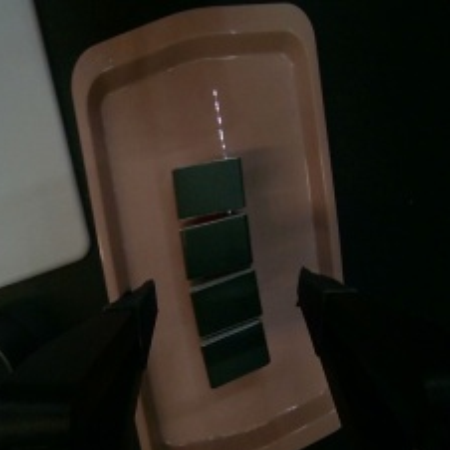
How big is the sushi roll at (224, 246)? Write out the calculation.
Physical size ≈ 3.8 cm
Edge pixels: (183, 255), (250, 242)
Apparent size = √((250 - 183)² + (255 - 242)²) = 68 px
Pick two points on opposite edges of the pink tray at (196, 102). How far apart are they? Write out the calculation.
Physical size ≈ 15.7 cm
Edge pixels: (102, 265), (337, 223)
Apparent size = √((337 - 102)² + (265 - 223)²) = 239 px
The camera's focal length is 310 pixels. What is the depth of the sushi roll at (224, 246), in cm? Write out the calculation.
Distance = focal length × physical size / apparent size = 310 × 3.8 / 68 = 17.3 cm
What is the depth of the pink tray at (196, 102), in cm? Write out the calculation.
Distance = focal length × physical size / apparent size = 310 × 15.7 / 239 = 20.4 cm
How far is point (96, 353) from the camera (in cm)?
8.5
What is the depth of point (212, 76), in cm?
20.2
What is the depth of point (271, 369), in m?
0.225
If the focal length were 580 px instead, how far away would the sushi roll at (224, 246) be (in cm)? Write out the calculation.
Distance = focal length × physical size / apparent size = 580 × 3.8 / 68 = 32.4 cm
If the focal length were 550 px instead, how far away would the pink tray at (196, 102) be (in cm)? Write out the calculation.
Distance = focal length × physical size / apparent size = 550 × 15.7 / 239 = 36.1 cm
